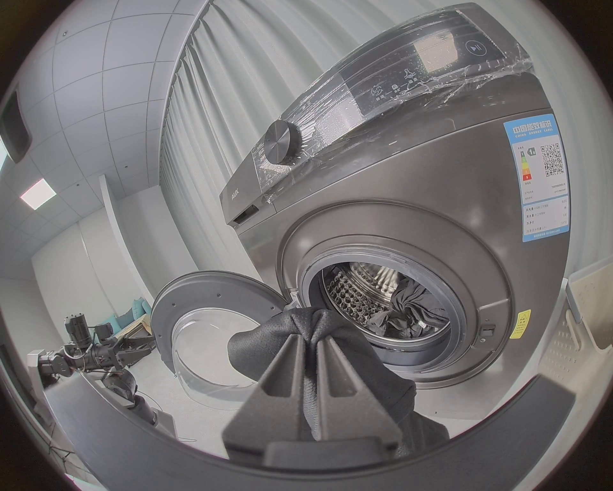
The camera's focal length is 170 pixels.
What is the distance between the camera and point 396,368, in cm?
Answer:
~29.0 cm
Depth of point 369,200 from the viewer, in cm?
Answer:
~17.6 cm
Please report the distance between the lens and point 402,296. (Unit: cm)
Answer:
~45.5 cm
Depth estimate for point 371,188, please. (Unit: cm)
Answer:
~16.5 cm
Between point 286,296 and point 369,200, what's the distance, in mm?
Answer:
~327 mm
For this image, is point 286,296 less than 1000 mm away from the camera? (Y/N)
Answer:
Y
